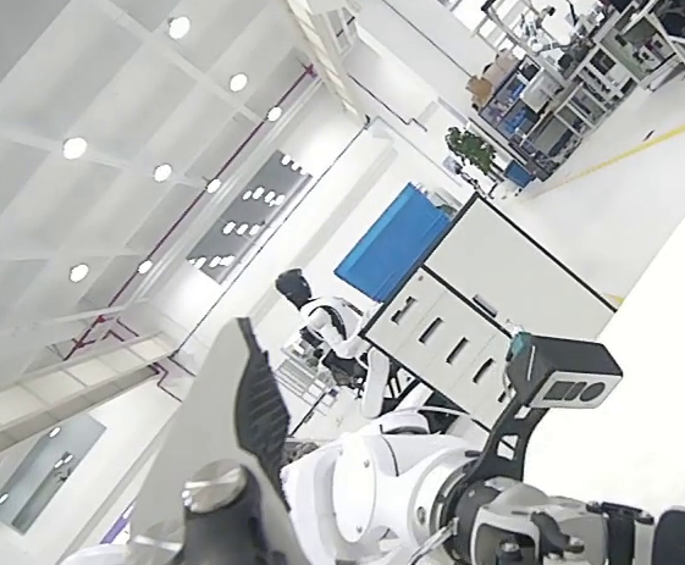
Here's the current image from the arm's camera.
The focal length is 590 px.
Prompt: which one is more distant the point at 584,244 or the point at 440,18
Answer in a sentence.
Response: Of the point at 584,244 and the point at 440,18, the one farther from the camera is the point at 440,18.

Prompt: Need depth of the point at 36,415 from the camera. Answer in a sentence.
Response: In this image, the depth of the point at 36,415 is roughly 6.16 m.

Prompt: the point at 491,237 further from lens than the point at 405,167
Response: No.

